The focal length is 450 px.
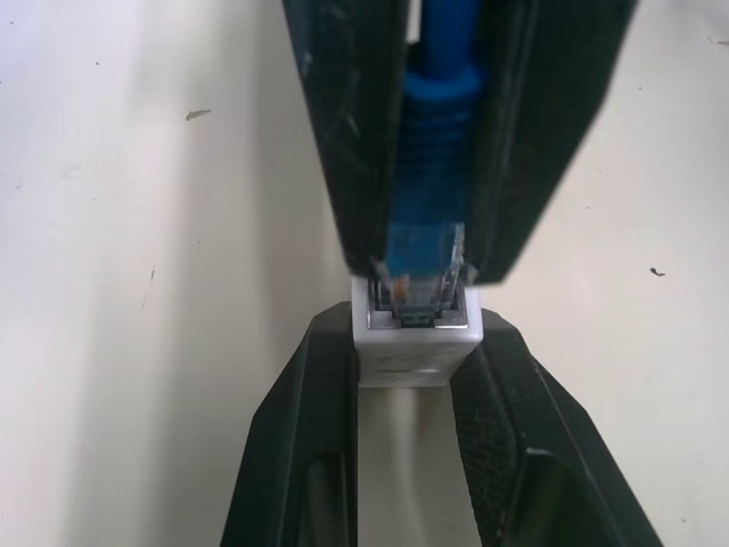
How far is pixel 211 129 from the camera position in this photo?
120 mm

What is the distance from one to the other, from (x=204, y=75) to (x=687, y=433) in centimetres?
15.0

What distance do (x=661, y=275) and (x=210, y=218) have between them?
0.365ft

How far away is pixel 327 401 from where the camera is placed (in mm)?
64

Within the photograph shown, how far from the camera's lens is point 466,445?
0.078 meters

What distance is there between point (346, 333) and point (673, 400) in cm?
7.6

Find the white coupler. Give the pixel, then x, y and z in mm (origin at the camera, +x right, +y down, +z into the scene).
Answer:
(412, 334), at (8, 9, 72)

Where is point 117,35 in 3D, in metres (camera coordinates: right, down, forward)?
(-0.072, -0.070, 0.129)

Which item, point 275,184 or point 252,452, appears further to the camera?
point 275,184

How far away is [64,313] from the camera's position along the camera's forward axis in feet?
0.338

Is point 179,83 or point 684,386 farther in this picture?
point 179,83

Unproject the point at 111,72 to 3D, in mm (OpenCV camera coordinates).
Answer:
(-72, -58, 126)

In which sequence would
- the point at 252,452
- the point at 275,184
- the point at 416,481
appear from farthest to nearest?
the point at 275,184 → the point at 416,481 → the point at 252,452

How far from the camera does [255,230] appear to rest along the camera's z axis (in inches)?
4.35

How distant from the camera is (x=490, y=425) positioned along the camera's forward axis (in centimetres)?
6.5

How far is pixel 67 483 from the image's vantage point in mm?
91

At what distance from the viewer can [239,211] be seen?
0.369 feet

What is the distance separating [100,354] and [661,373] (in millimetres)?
126
